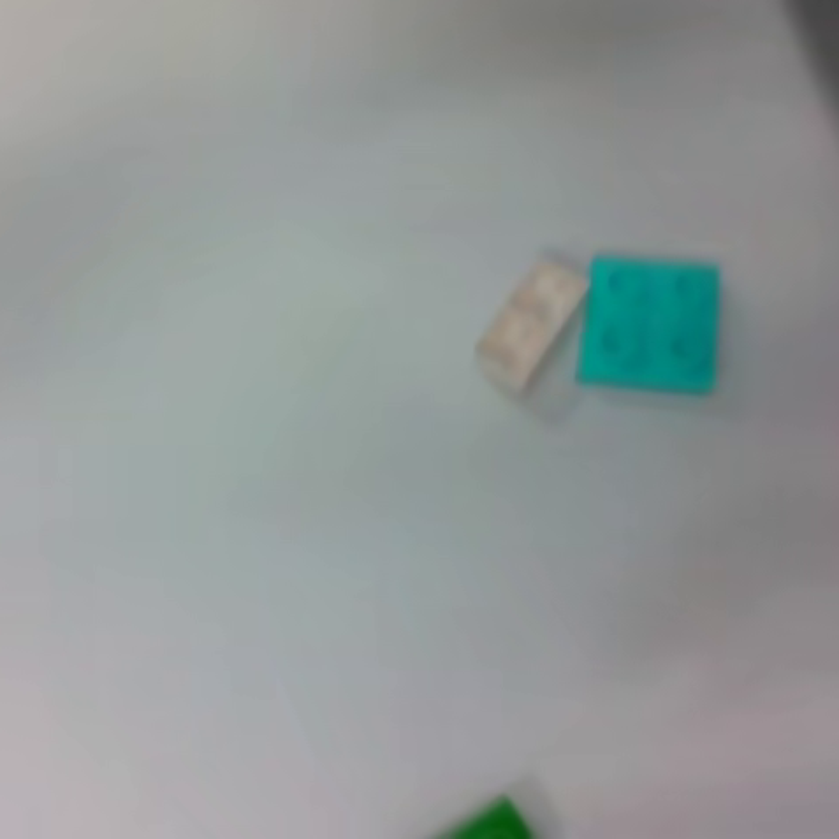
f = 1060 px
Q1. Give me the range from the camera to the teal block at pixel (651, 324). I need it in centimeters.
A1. Roughly 26.7 cm.

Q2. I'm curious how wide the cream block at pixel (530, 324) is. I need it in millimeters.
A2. Probably around 15 mm.

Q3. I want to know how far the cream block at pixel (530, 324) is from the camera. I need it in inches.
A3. It's about 10.8 in away.

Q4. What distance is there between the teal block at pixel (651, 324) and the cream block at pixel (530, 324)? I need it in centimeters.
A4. Best guess: 2.9 cm.

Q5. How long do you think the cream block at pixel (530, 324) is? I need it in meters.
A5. Roughly 0.034 m.

